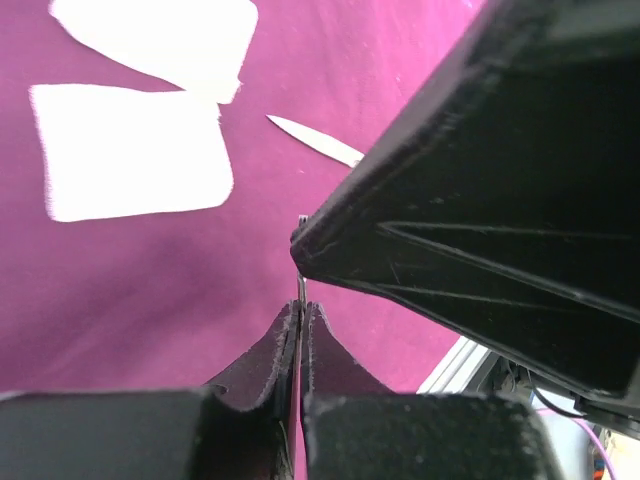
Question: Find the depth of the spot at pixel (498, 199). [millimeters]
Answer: Roughly 66 mm from the viewpoint.

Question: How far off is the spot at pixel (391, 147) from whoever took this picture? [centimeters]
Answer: That's 7.1 cm.

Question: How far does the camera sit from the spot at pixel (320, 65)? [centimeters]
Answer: Estimated at 21.4 cm.

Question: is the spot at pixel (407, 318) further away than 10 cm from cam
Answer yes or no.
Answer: Yes.

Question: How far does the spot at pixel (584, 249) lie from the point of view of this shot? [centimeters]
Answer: The depth is 6.3 cm.

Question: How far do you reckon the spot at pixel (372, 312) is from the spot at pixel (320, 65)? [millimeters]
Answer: They're about 157 mm apart.

